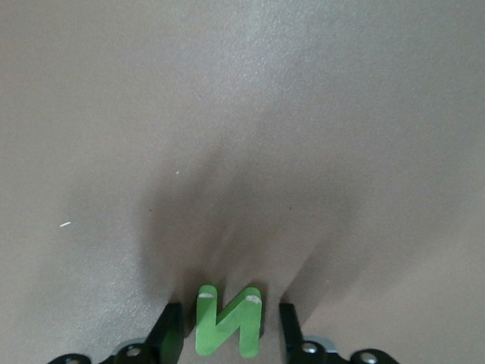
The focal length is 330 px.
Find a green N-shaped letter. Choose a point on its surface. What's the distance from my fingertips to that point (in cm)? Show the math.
Where the fingertips would meet: at (230, 319), depth ≈ 16.4 cm
Green N-shaped letter: at (226, 321), depth ≈ 15.0 cm
Forward = object depth - fingertip depth = 15.0 - 16.4 = -1.4 cm
Right of the fingertips ≈ -0.1 cm
Down from the fingertips ≈ -0.4 cm
Straight-line distance = √(forward² + right² + down²) = √((-1.4)² + (-0.1)² + (-0.4)²) = 1.5 cm
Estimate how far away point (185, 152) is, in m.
0.14
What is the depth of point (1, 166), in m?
0.14
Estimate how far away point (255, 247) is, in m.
0.15
